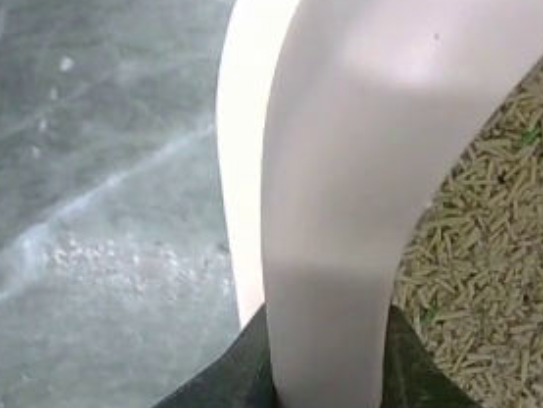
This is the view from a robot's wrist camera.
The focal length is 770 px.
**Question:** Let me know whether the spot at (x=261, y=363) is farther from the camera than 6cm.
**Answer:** yes

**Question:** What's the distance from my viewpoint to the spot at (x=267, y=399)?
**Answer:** 9.7cm

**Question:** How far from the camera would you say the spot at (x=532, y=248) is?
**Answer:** 20.7cm

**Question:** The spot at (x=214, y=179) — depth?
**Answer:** 24.3cm

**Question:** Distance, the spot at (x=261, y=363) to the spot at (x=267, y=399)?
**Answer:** 1.1cm

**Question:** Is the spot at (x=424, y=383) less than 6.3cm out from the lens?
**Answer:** no

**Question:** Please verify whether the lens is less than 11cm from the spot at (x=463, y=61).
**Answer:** yes

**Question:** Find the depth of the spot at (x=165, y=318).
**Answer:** 25.6cm

